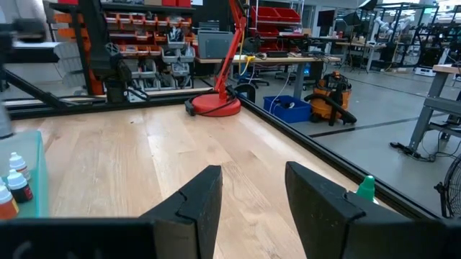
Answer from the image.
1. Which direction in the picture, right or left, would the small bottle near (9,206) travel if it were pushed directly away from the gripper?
left
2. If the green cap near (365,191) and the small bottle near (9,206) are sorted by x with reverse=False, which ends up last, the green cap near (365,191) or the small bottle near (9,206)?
the green cap
